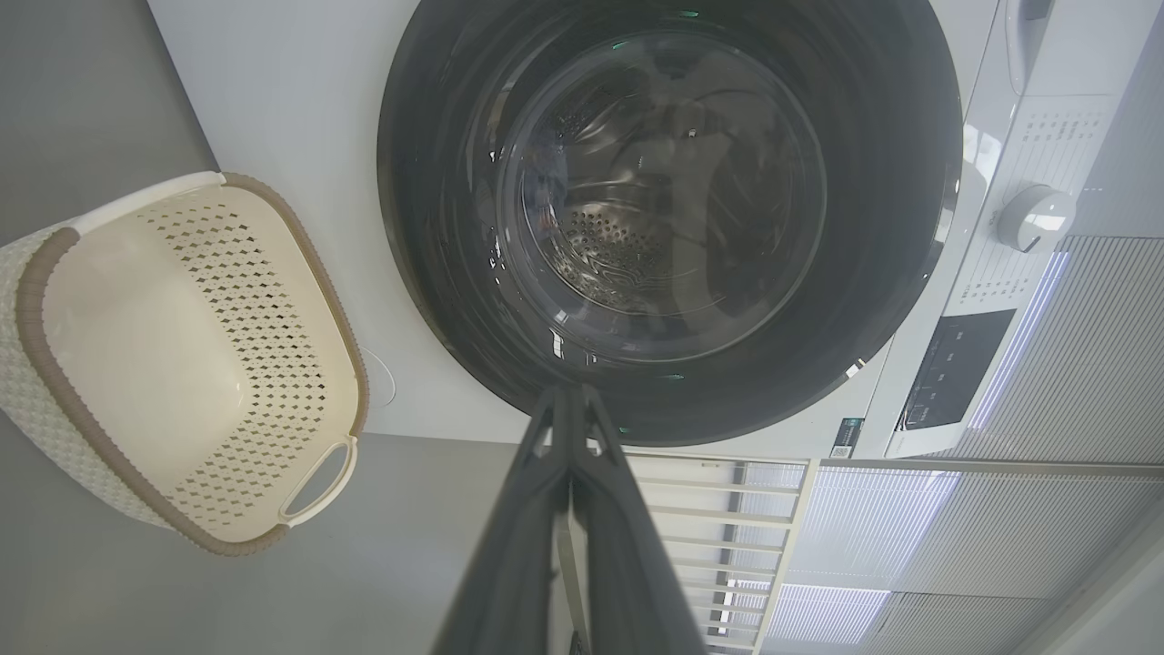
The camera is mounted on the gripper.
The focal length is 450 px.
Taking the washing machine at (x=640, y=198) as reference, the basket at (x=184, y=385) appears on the left side in the photo.
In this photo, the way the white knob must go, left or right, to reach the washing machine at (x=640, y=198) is left.
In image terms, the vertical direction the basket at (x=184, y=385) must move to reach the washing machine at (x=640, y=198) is up.
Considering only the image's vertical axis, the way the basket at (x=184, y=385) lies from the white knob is down.
